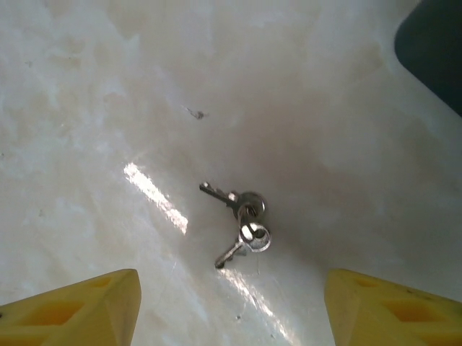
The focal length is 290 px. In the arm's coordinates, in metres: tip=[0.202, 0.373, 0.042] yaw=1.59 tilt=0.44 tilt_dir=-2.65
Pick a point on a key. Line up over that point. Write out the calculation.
Key: at (234, 200)
Spot straight below the gripper: (247, 251)
Offset right in the picture ≈ -0.006 m
Offset up in the picture ≈ 0.023 m
Picture right, in the arm's axes = (cos(yaw), sin(yaw)) = (cos(1.59), sin(1.59)) = (-0.019, 1.000)
Picture up, in the arm's axes = (-sin(yaw), cos(yaw)) = (-1.000, -0.019)
Move = offset right * picture right + offset up * picture up = -0.006 * (-0.019, 1.000) + 0.023 * (-1.000, -0.019) = (-0.023, -0.006) m
Goal = tip + move = (0.202, 0.373) + (-0.023, -0.006) = (0.179, 0.367) m
Length of the move = sqrt((-0.023)^2 + (-0.006)^2) = 0.024 m
Lined up before moving (within 0.02 m)? 0.024 >= 0.02, so no
